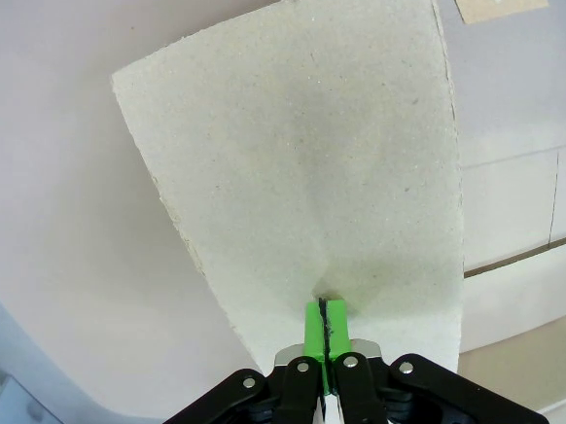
### Check which of the spot at (166, 358) and the spot at (265, 194) is farther from the camera.
Farther: the spot at (166, 358)

### Depth-wise, the spot at (270, 115) or the spot at (196, 11): which comes first?
Should be the spot at (270, 115).

### Which is farther out, the spot at (91, 413) or the spot at (554, 148)?
It would be the spot at (91, 413).

